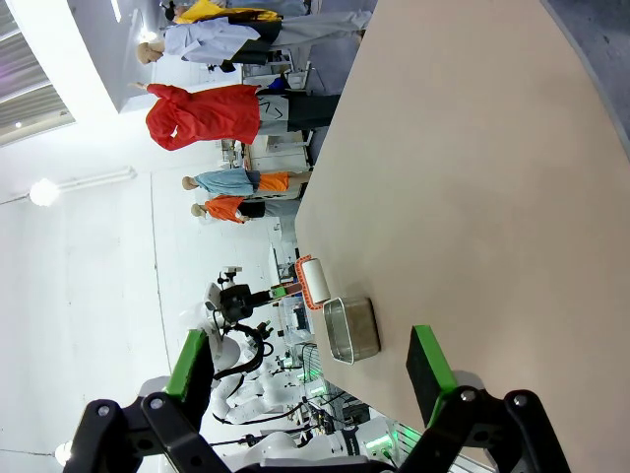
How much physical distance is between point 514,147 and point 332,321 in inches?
23.40

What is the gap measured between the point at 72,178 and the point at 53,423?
12.486 feet

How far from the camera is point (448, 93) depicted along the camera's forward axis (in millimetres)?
319

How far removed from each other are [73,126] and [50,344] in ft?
10.20

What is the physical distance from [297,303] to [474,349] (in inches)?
88.96

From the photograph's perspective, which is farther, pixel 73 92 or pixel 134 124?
pixel 134 124

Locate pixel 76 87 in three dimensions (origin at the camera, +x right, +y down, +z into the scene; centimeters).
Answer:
(-272.6, -175.8, 313.6)

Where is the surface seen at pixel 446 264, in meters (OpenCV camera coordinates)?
(0.143, 0.024, 0.377)

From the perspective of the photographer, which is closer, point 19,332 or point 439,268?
point 439,268

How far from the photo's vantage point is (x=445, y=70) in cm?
31.4

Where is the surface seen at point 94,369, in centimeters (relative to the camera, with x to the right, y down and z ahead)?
(-318.9, 181.0, 420.7)

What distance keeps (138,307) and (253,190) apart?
243.0cm

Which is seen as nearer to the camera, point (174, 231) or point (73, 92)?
point (73, 92)

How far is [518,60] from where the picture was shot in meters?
0.22

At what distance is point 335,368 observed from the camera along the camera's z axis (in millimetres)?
1001

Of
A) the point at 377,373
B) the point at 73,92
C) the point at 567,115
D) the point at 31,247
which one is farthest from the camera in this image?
the point at 31,247

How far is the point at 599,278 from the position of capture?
0.18 m

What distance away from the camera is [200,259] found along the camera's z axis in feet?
17.57

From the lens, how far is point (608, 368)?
17.3 centimetres

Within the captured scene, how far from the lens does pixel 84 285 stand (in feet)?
14.86

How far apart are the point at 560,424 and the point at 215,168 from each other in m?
5.98

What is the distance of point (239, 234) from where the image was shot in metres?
5.66

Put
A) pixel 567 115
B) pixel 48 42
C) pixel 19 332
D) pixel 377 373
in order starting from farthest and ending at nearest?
pixel 19 332 > pixel 48 42 > pixel 377 373 > pixel 567 115
